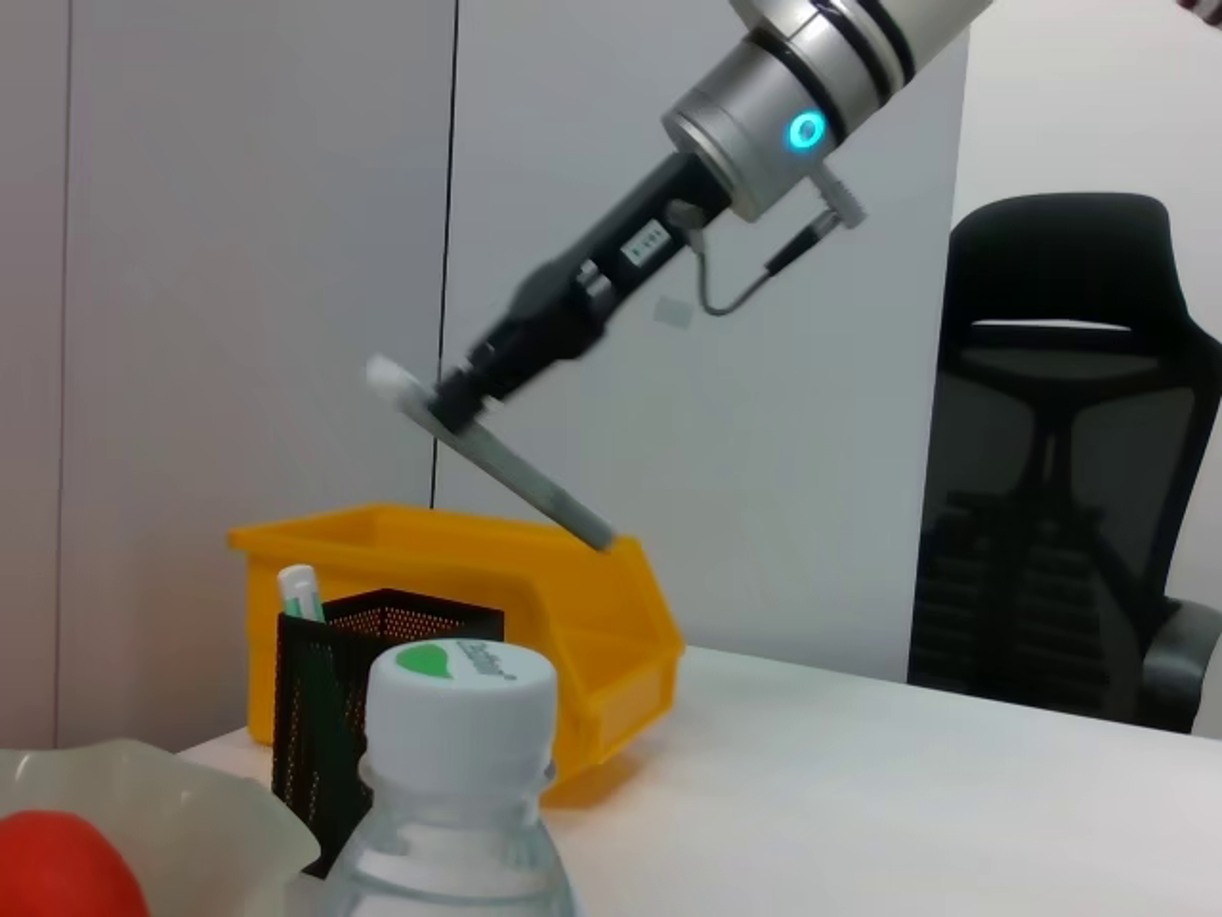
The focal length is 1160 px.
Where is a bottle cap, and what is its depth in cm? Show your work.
Position in the image: (461, 711)
Edges: (367, 718), (554, 718)
Apparent span = 554 - 367 = 187 px
Real span ≈ 3.1 cm
Distance from the camera = focal length * real span / apparent span = 1160 * 3.1 / 187 = 19.2 cm
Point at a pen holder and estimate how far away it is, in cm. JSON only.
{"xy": [325, 660], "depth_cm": 47.8}
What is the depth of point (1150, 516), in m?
1.599
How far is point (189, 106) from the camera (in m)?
0.663
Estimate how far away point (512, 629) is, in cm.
55.8
